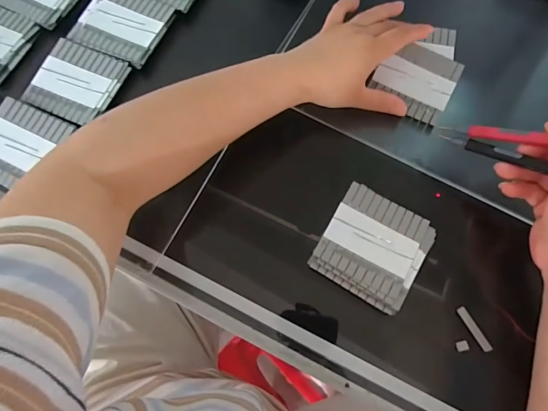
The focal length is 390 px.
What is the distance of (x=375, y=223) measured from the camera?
1.111ft

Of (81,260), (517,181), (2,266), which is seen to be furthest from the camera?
(517,181)

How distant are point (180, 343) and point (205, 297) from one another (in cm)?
22.0

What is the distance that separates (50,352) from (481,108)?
599 mm

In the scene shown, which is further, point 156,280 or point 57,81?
point 57,81

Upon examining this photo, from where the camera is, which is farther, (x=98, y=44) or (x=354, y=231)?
(x=98, y=44)

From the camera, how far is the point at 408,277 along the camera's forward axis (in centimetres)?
32.2

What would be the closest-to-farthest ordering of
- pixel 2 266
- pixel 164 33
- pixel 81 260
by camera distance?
pixel 2 266, pixel 81 260, pixel 164 33

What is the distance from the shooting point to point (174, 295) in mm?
344

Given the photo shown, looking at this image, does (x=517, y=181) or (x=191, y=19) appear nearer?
(x=517, y=181)

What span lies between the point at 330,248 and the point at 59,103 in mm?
293

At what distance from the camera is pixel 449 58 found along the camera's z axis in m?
0.38

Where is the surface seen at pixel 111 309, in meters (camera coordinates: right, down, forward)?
(-0.203, 0.130, 0.497)

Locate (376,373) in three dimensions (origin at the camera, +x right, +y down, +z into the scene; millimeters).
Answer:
(85, 137, 318)

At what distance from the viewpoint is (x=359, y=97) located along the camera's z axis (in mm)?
352

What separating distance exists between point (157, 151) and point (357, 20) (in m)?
0.23

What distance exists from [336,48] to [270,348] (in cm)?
26.3

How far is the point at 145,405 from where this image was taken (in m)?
0.25

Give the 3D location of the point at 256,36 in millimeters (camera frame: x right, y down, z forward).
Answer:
(-21, -207, 469)

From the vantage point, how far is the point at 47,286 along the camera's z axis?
7.90 inches

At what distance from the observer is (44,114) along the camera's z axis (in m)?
0.37

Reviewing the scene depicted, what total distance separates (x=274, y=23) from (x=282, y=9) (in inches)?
0.71

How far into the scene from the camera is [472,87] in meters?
0.56
